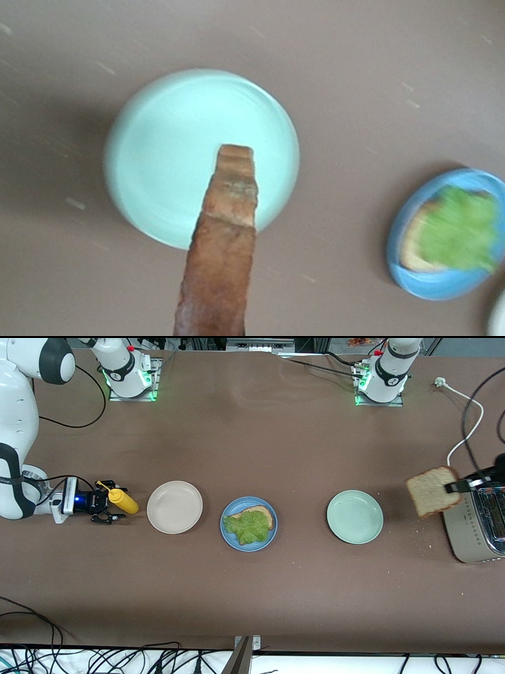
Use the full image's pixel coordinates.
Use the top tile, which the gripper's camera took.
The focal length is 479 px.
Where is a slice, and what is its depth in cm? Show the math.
Pixel: (219, 256)
Edge pixels: (180, 294), (245, 302)
Size in the image = √((245 - 180)² + (302 - 294)²) = 65 px
Real size ≈ 1.8 cm
Depth = focal length × real size / size in the image = 479 × 1.8 / 65 = 13.3 cm
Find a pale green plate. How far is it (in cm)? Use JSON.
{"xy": [165, 159], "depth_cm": 50.5}
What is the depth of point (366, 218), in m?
0.619
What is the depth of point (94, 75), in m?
0.465
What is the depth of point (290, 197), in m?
0.575
